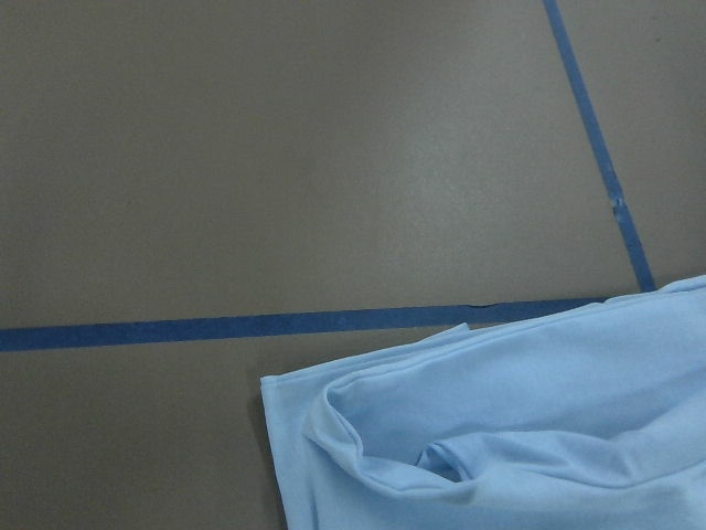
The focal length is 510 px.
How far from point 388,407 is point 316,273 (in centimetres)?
7.2

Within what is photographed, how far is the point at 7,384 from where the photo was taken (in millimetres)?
213

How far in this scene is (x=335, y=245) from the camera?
257mm

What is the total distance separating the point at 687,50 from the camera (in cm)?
35.1

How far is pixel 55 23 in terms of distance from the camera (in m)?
0.283

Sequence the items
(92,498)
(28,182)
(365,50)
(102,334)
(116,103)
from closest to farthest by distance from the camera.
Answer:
(92,498) → (102,334) → (28,182) → (116,103) → (365,50)

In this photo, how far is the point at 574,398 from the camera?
0.782ft

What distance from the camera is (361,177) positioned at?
0.901 feet

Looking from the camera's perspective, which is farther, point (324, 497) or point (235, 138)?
point (235, 138)

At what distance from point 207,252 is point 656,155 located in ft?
0.885

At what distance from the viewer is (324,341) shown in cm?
23.8

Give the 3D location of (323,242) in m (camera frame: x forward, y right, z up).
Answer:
(0.257, -0.015, 0.013)

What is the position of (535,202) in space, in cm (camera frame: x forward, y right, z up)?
(28.5, 10.1, 3.6)

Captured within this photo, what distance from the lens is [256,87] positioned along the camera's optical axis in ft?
0.941

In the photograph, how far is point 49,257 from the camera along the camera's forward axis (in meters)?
0.235

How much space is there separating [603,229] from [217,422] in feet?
0.741

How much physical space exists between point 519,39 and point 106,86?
0.822 ft

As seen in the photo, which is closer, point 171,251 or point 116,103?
point 171,251

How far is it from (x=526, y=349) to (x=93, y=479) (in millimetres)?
196

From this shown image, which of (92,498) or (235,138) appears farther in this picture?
(235,138)

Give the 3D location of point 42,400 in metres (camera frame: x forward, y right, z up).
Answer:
(0.213, -0.130, -0.055)

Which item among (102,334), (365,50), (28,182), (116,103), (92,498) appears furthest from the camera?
(365,50)
